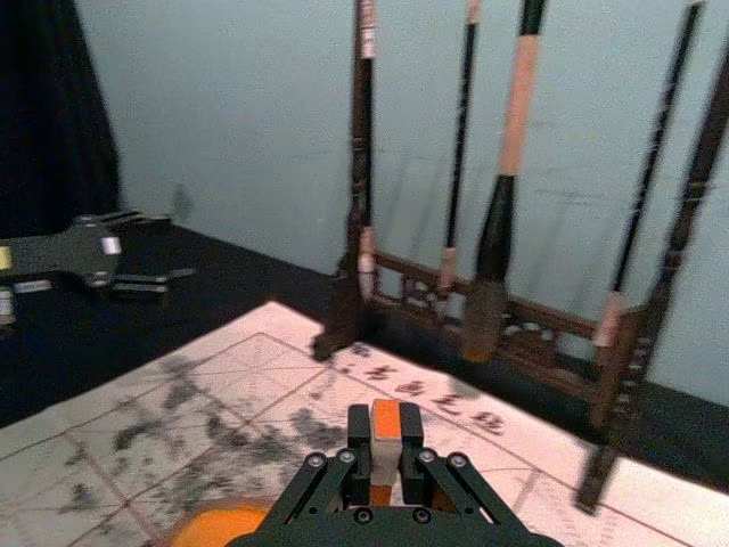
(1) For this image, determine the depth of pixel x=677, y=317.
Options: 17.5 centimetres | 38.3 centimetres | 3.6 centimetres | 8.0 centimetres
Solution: 38.3 centimetres
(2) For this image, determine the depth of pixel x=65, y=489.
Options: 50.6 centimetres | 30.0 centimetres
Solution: 30.0 centimetres
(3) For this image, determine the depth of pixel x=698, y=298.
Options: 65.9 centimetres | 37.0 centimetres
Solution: 37.0 centimetres
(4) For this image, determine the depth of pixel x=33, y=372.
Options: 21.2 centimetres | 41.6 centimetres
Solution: 41.6 centimetres
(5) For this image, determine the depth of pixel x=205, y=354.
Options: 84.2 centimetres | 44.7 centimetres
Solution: 44.7 centimetres
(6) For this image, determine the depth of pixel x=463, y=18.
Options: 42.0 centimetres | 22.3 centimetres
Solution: 42.0 centimetres
